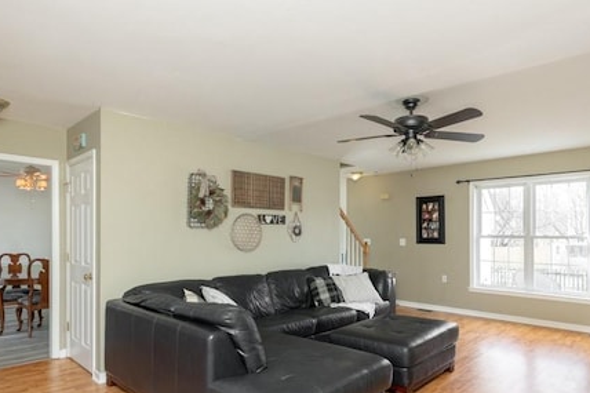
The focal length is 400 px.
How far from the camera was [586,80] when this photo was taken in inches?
113

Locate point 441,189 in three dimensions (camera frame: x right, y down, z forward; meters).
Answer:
(2.41, -0.10, 6.48)

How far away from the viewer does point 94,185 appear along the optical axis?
143 inches

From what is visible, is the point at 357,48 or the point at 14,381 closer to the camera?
the point at 357,48

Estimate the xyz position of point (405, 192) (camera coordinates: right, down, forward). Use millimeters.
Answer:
(1954, -56, 6962)

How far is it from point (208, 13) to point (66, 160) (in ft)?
9.64

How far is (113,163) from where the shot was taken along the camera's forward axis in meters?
3.59

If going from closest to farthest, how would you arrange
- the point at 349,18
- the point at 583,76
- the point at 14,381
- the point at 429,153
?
the point at 349,18, the point at 583,76, the point at 14,381, the point at 429,153

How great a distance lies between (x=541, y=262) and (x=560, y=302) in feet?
1.92

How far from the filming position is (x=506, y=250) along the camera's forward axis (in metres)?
5.79

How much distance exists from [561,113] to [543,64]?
1.39 meters

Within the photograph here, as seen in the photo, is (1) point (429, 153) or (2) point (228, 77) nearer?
(2) point (228, 77)

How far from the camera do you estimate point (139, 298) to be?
3015 millimetres

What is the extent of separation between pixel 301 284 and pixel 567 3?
347 centimetres

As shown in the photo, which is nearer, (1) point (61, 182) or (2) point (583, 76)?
(2) point (583, 76)

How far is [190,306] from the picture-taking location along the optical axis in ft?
8.04

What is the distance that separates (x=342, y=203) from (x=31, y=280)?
4.59 metres

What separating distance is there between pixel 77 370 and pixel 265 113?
116 inches

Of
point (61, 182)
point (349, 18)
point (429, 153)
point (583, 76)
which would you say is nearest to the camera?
point (349, 18)

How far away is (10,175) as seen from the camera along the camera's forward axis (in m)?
6.18

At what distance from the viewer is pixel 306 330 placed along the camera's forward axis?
11.8 ft

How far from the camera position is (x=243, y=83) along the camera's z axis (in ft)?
9.87

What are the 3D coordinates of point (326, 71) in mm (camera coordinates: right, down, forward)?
(214, -836, 2765)
